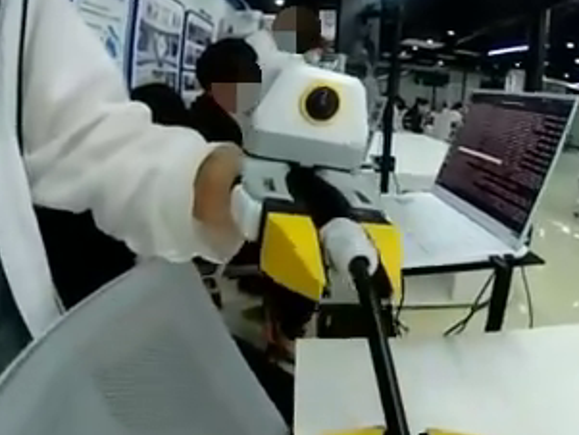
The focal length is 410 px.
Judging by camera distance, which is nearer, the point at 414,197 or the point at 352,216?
the point at 352,216

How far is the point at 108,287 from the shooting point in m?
0.28

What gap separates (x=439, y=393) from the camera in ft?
1.48

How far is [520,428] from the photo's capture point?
14.47 inches

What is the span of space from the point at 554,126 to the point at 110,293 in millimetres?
578

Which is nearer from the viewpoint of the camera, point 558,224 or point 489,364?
point 489,364

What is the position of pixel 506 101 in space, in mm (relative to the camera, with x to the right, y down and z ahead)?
(371, -217, 624)

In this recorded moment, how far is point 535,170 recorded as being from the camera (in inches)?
19.91

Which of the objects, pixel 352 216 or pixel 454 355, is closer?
pixel 352 216

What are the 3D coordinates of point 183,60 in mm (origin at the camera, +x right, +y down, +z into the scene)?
(-925, -1249, 3068)

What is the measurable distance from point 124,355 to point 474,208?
59.6 cm

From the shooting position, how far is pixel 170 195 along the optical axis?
32.4cm

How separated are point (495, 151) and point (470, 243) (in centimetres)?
19.0

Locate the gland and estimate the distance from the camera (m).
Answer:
(347,245), 0.165 m

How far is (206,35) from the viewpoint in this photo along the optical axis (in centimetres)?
345.2

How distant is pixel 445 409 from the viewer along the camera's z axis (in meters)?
0.42

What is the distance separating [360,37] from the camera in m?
1.43

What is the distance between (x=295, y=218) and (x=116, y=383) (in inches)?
6.99

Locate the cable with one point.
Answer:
(379, 362)
